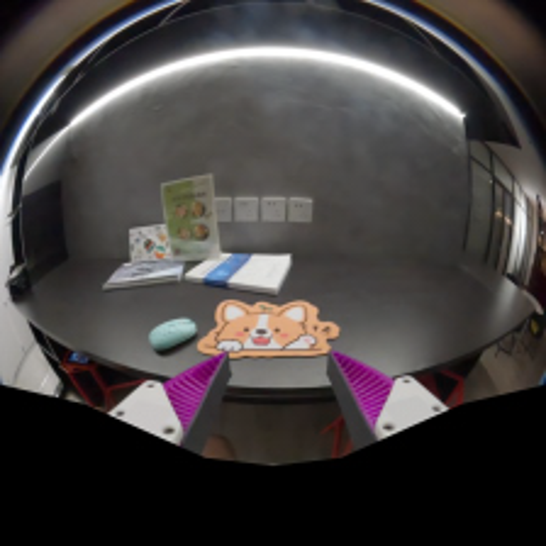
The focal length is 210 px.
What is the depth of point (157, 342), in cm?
34.6
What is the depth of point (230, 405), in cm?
116.9
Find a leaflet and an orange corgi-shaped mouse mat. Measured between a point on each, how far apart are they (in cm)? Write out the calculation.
Leaflet: at (147, 271), depth ≈ 67.0 cm
Orange corgi-shaped mouse mat: at (271, 322), depth ≈ 45.7 cm
Difference across the image ≈ 46.2 cm
Depth difference = 67.0 - 45.7 = 21.3 cm
Straight-line distance = √(difference across the image² + depth difference²) = √(46.2² + 21.3²) = 50.9 cm
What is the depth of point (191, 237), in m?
0.75
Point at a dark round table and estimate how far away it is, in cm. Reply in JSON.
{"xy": [391, 305], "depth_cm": 51.8}
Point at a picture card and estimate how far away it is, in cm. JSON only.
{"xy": [188, 208], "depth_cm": 71.2}
